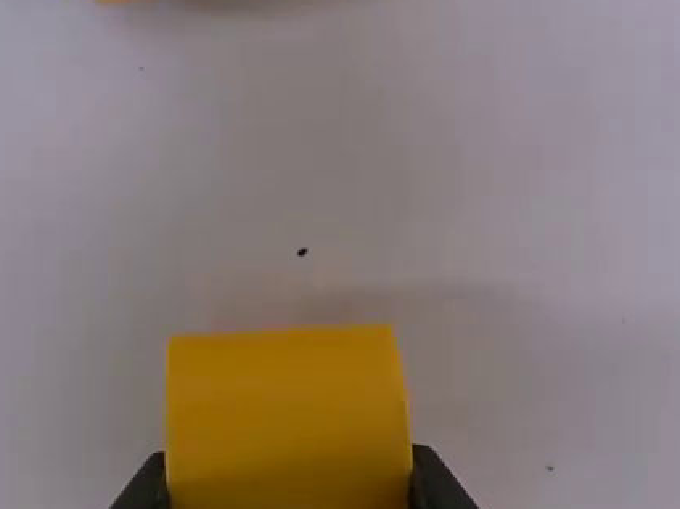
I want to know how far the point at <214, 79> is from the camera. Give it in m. 0.095
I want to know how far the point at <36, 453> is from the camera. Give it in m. 0.112
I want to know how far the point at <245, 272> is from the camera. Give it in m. 0.106
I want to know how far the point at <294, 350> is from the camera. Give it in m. 0.087
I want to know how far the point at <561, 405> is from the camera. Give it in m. 0.123
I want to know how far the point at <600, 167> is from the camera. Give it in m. 0.108
